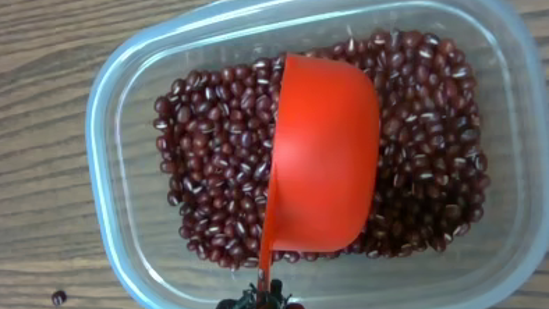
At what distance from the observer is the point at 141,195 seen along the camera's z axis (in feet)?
0.81

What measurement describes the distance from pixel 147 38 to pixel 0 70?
149 millimetres

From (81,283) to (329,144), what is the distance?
204mm

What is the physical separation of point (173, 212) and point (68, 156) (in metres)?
0.07

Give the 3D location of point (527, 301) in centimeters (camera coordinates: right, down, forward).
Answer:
(12.0, 7.0, 21.2)

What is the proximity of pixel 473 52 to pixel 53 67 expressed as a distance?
21.4 centimetres

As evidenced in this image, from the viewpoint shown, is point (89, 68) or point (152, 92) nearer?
point (152, 92)

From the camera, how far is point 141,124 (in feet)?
0.78

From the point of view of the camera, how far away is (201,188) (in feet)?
0.64

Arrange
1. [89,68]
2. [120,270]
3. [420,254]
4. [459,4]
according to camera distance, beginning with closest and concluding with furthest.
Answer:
[459,4] → [120,270] → [420,254] → [89,68]

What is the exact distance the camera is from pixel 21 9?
0.25 m

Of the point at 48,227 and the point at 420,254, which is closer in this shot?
the point at 420,254

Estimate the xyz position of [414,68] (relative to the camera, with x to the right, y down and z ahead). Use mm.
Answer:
(55, -33, 176)

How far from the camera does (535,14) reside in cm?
20.0

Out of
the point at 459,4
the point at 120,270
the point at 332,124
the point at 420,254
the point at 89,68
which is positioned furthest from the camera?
the point at 89,68

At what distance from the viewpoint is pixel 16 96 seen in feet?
0.85

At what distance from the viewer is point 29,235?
26.4 centimetres

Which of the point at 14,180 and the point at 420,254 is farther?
the point at 14,180

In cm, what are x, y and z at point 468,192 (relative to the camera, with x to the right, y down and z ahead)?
(7.6, 1.5, 17.7)

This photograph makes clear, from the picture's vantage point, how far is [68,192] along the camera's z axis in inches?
10.08

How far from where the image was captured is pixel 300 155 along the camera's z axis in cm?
11.8

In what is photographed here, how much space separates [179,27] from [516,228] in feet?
0.44
